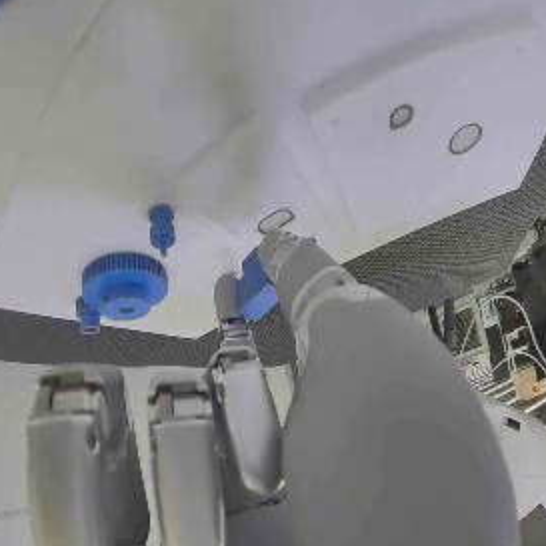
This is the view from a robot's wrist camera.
Tell me if pixel (x=95, y=305) is beyond 400 millimetres from the camera. (yes/no) No
What's the range from the camera to the small blue peg at (x=163, y=225)? A rough figure will do. Reply in plain English. The depth is 142 millimetres.
Compare pixel (x=263, y=335) with the blue gear at (x=125, y=285): which one is closer to the camera? Reply in plain English. the blue gear at (x=125, y=285)
I want to know how far pixel (x=403, y=293) is from the camera. A rough figure will do. Reply in plain English. Looks like 403 millimetres.
Estimate the camera's range to pixel (x=461, y=161). A rough figure will do. Reply in plain English. Its depth is about 149 millimetres.
At what distance from the camera does pixel (x=493, y=95) appear? A rough figure will do. Reply in plain English. Maybe 106 millimetres.
how far away is pixel (x=103, y=355) from the camera in this shot
A rough figure will do. Reply in plain English. The depth is 295 millimetres.
